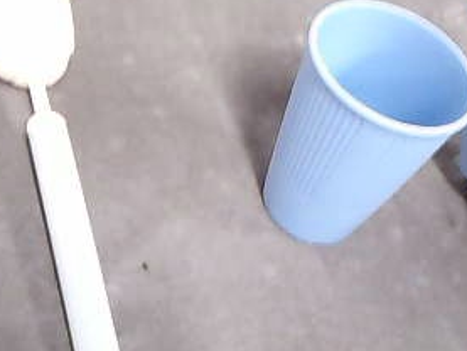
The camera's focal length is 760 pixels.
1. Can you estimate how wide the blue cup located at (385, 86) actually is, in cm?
About 7 cm
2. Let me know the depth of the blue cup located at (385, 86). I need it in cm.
About 39 cm
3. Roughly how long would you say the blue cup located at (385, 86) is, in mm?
About 119 mm
